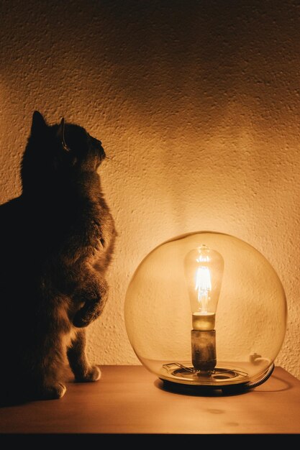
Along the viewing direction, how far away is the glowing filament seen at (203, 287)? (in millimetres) 944
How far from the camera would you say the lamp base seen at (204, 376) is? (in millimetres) 918
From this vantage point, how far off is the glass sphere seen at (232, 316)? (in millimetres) 937
